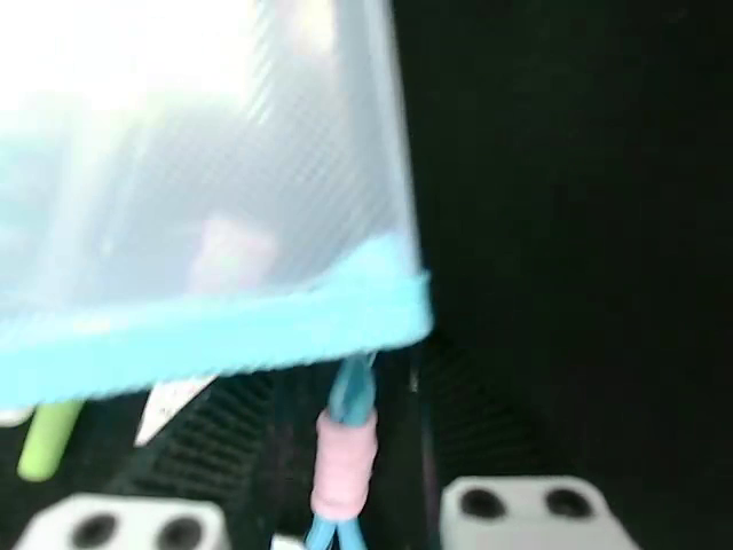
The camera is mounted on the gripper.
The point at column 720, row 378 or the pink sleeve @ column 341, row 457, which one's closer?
the pink sleeve @ column 341, row 457
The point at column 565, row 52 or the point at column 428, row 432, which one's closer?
the point at column 428, row 432
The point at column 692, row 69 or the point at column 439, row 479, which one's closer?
the point at column 439, row 479
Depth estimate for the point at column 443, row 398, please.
103 mm
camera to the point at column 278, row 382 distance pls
110 mm
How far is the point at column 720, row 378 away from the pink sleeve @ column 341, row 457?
111 mm
